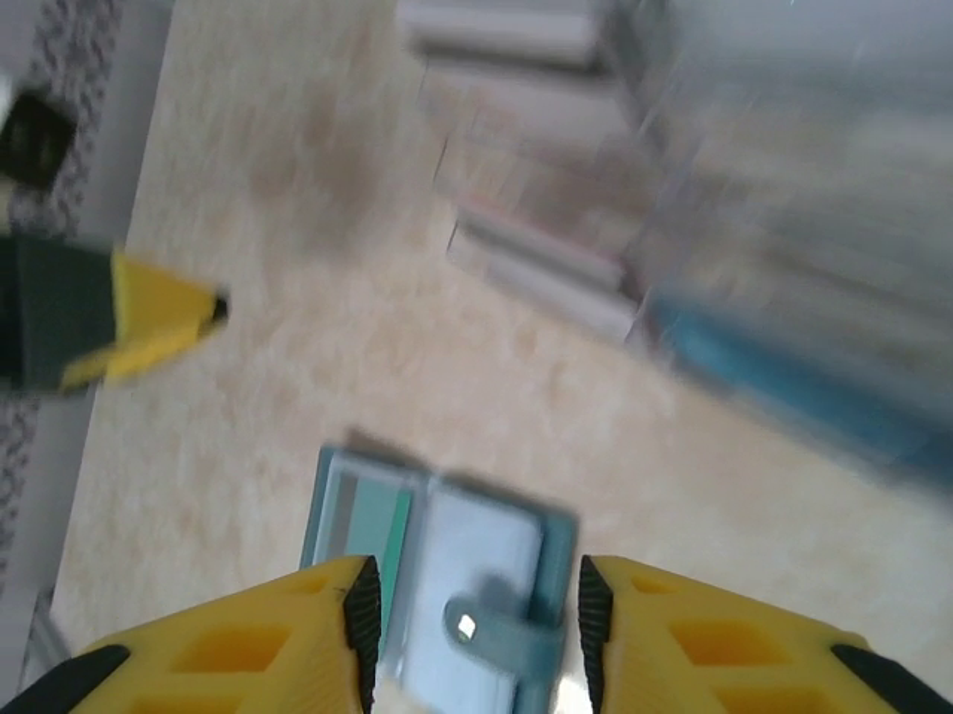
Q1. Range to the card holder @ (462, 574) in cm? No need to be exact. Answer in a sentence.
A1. The camera is 25 centimetres from the card holder @ (462, 574).

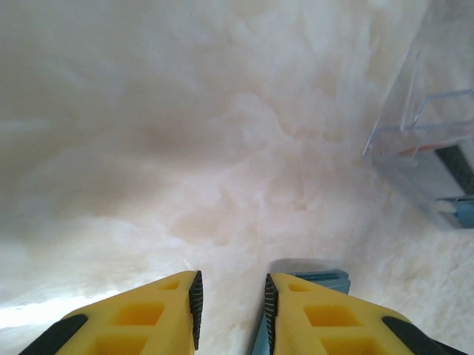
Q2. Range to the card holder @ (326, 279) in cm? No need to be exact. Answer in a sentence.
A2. The camera is 20 centimetres from the card holder @ (326, 279).

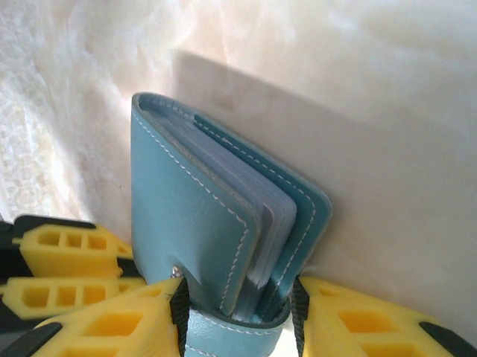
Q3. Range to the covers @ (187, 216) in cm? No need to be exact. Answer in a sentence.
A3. The camera is 9 centimetres from the covers @ (187, 216).

